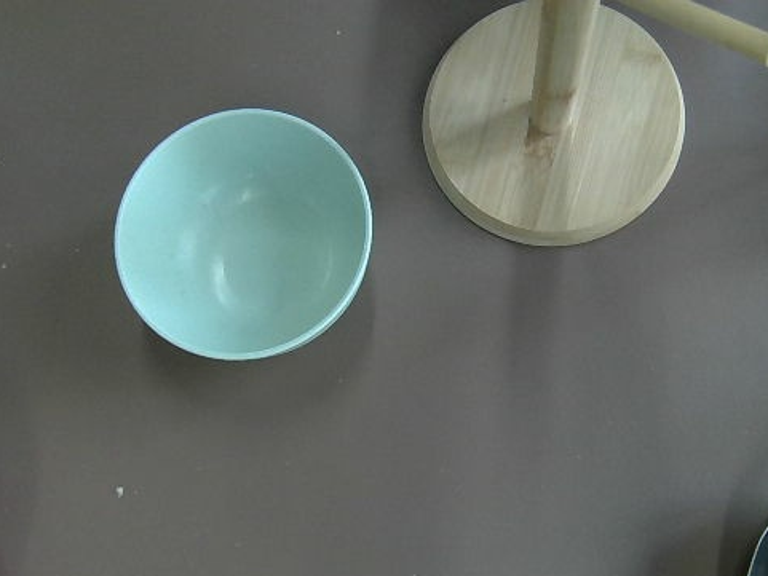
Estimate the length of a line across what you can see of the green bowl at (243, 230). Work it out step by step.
True size ≈ 13.3 cm
Edge pixels: (115, 233), (371, 233)
Size in pixels = 371 − 115 = 256 px
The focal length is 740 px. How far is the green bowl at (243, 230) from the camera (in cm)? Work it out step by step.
Depth = focal length × true size ÷ size in pixels = 740 × 13.3 ÷ 256 = 38.4 cm
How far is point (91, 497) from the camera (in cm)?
42.0
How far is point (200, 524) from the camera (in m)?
0.413
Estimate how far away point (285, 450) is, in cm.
41.6
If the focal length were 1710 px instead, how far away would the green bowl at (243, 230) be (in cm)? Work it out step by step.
Depth = focal length × true size ÷ size in pixels = 1710 × 13.3 ÷ 256 = 88.8 cm
